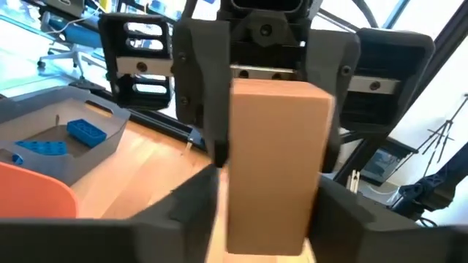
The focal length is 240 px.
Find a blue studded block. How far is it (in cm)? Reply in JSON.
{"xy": [82, 130], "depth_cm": 44.5}
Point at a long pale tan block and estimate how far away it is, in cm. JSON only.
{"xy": [281, 109], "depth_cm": 7.8}
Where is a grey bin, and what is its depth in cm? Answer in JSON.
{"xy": [38, 112], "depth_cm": 41.7}
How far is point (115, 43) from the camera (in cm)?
14.6
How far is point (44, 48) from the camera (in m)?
2.775
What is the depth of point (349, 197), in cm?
7.2
